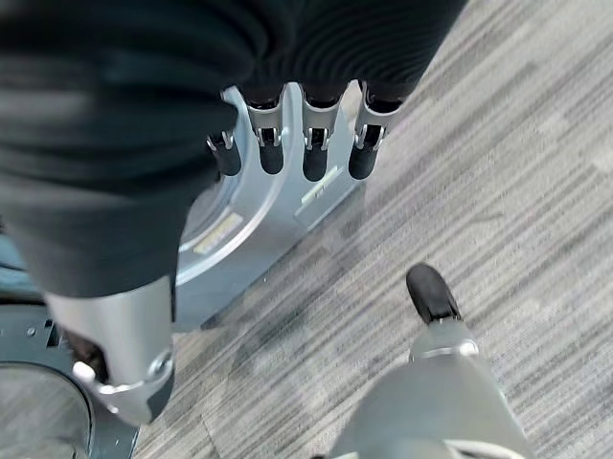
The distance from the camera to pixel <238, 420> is 62 centimetres.
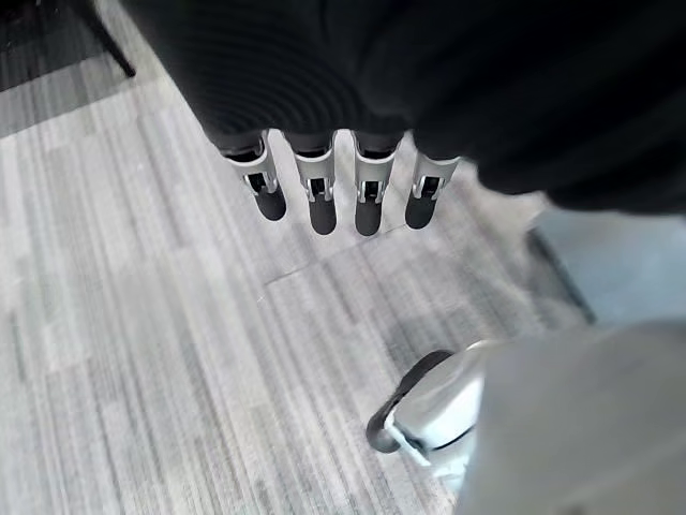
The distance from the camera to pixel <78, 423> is 53 centimetres.
